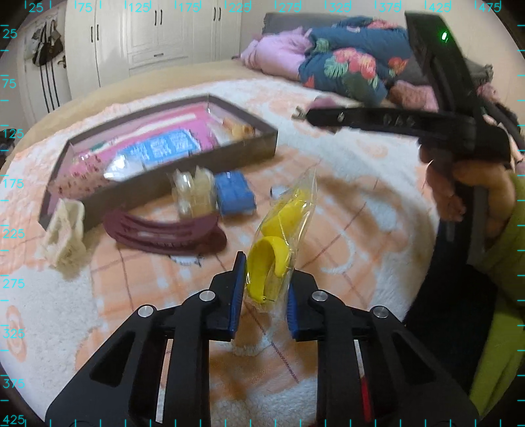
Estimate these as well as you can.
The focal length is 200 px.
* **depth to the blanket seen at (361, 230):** 173 mm
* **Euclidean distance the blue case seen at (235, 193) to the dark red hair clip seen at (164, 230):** 66 mm
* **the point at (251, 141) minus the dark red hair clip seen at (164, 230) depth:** 73 mm
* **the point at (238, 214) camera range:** 182 mm
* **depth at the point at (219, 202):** 168 mm
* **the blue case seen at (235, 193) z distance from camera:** 169 mm
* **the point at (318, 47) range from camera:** 605 mm
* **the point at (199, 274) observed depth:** 135 mm
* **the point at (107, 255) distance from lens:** 131 mm
